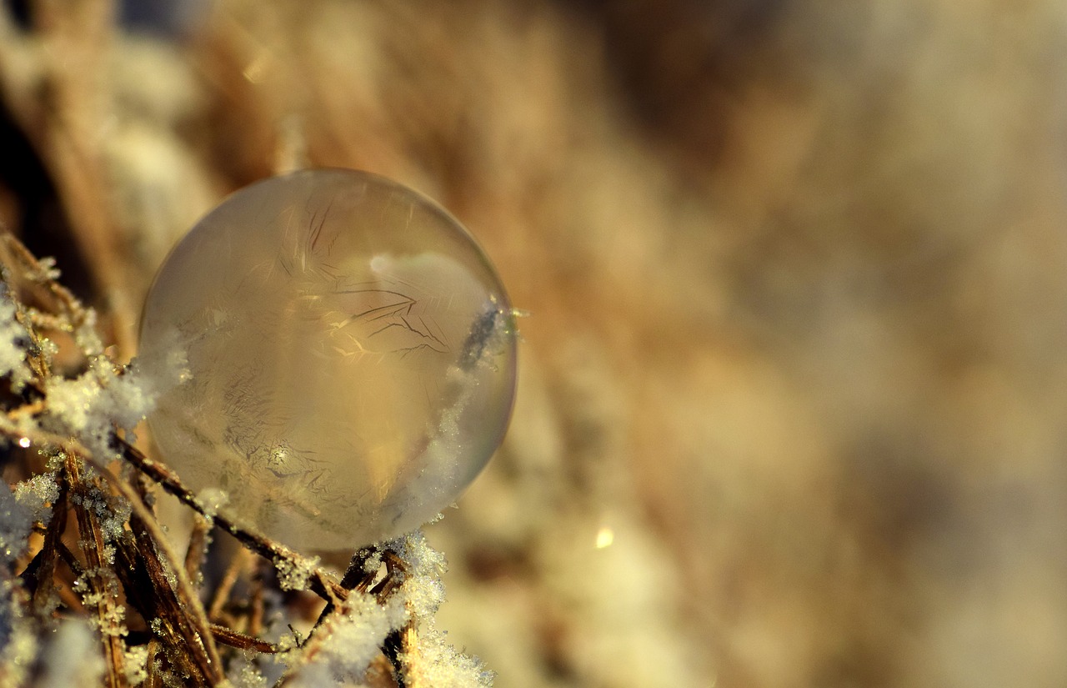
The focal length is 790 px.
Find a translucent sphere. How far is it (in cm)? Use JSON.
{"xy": [328, 359], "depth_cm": 7.1}
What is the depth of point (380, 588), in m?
0.079
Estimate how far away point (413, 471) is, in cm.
7.5
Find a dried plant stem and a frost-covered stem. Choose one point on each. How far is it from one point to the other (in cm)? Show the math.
Dried plant stem: at (238, 532), depth ≈ 7.3 cm
Frost-covered stem: at (180, 587), depth ≈ 7.3 cm
Gap across the image ≈ 0.7 cm
Depth gap = 7.3 - 7.3 = 0.0 cm
Distance = √(gap across the image² + depth gap²) = √(0.7² + 0.0²) = 0.7 cm
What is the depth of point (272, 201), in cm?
7.6
